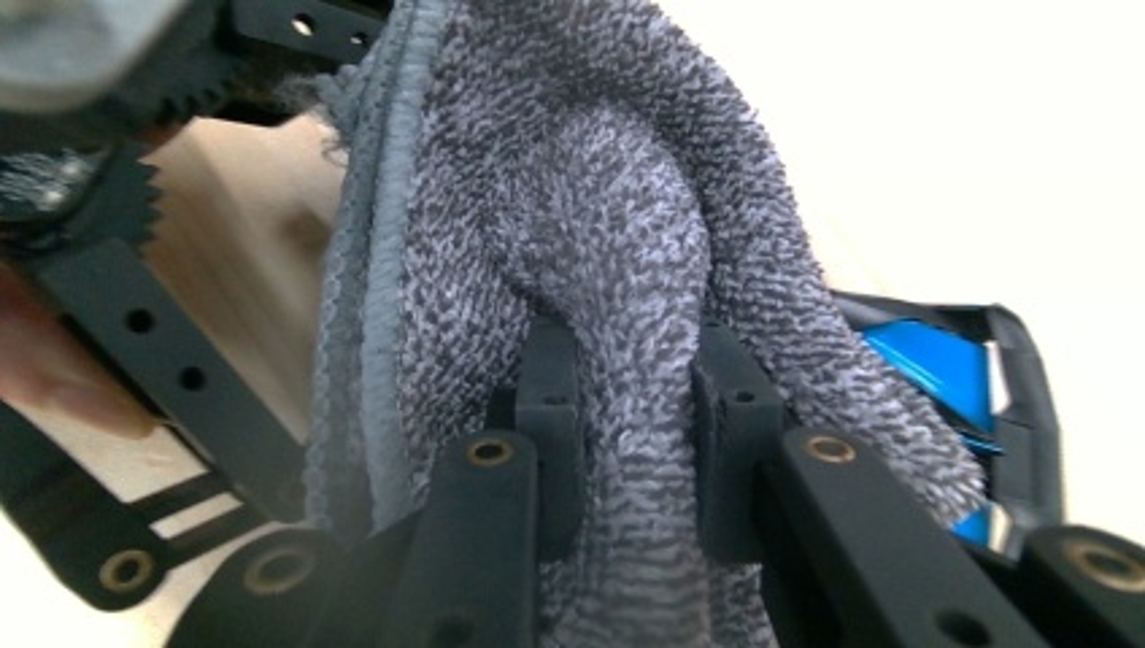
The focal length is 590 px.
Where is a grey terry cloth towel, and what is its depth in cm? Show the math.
Position in the image: (565, 190)
Endpoints: (309, 496), (789, 193)
Size in pixels = √((789 − 309)² + (496 − 193)²) = 568 px
Physical size ≈ 8.4 cm
Depth = focal length × physical size ÷ size in pixels = 590 × 8.4 ÷ 568 = 8.7 cm
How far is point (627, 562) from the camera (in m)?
0.066
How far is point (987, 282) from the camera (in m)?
0.174
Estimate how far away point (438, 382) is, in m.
0.081
